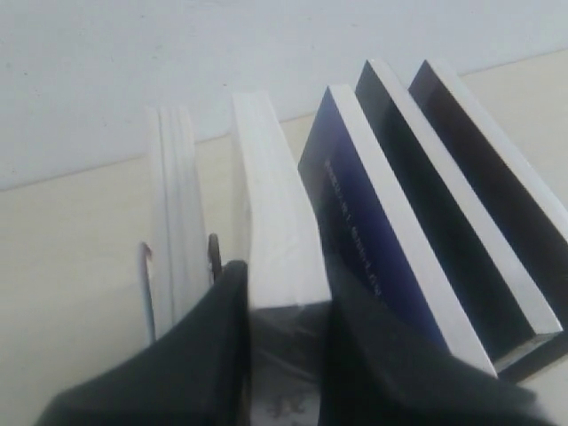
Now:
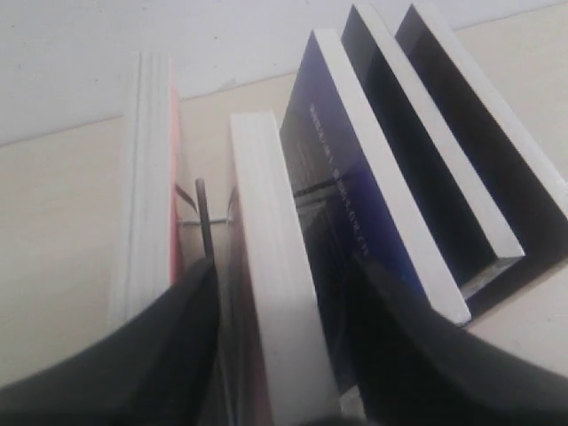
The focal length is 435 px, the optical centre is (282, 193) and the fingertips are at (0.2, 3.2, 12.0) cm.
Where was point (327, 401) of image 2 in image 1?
out of view
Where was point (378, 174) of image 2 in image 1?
[396, 227]
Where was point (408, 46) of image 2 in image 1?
[422, 99]
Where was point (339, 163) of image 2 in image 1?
[356, 219]
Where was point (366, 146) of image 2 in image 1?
[384, 199]
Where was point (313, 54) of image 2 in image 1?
[329, 109]
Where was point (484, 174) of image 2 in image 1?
[508, 232]
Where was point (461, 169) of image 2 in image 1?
[482, 224]
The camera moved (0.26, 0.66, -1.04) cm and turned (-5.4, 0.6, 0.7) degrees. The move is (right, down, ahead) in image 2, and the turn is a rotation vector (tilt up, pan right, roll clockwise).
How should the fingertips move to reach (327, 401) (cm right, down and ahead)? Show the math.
Match in image 1: out of view, so can't triangulate
Estimated depth ~ 10.4 cm
Right of the camera = (x - centre x) * depth / focal length = (327 - 282) * 10.4 / 435 = 1.1 cm
Down from the camera = (y - centre y) * depth / focal length = (401 - 193) * 10.4 / 435 = 5.0 cm
From the fingertips = (right, down, depth) - fingertips = (1.1, 5.0, 10.4) - (0.2, 3.2, 12.0) = (0.9, 1.8, -1.6) cm
Between the fingers? maybe
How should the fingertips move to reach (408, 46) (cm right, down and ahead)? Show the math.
Match in image 1: (422, 99)
Lens distortion: small
With the camera's turn undone = (422, 99) rotated by (5.4, -0.6, -0.7) degrees = (419, 54)
Parallax in x = 419 - 408 = 11 px
Pixels from centre = 419 - 282 = 137 px
Depth = (focal length * move right - pixels from centre * move ahead) / parallax = (435 * 0.26 - 137 * (-1.04)) / 11 = (113.1 - (-142.48)) / 11 = 255.58 / 11 = 23.2 cm
Right of the camera = (x - centre x) * depth / focal length = (408 - 282) * 23.2 / 435 = 6.7 cm
Down from the camera = (y - centre y) * depth / focal length = (46 - 193) * 23.2 / 435 = -7.8 cm
From the fingertips = (right, down, depth) - fingertips = (6.7, -7.8, 23.2) - (0.2, 3.2, 12.0) = (6.5, -11.0, 11.2) cm
Between the fingers? no
